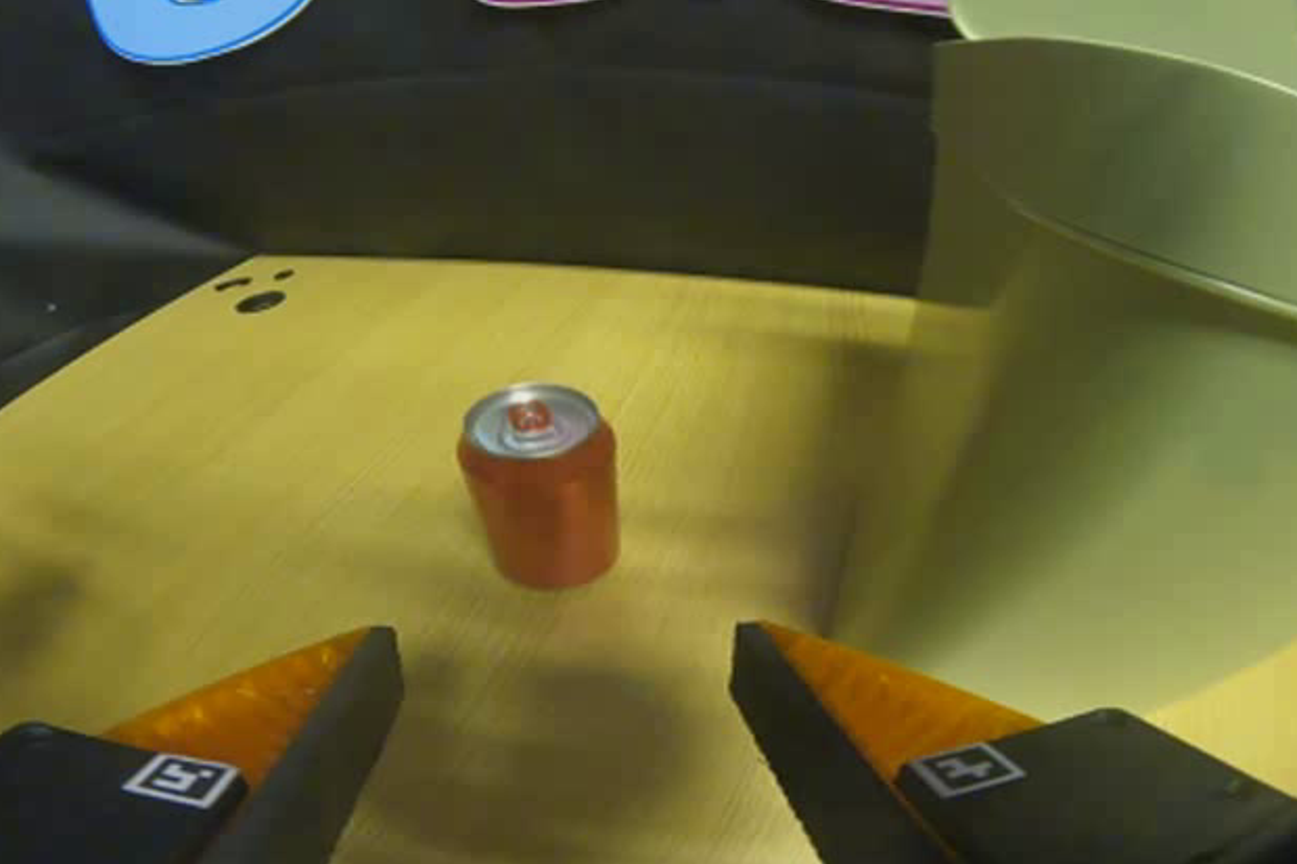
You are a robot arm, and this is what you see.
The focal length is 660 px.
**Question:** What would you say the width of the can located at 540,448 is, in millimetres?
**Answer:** 64 millimetres

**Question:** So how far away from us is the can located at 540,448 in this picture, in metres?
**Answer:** 0.276 metres

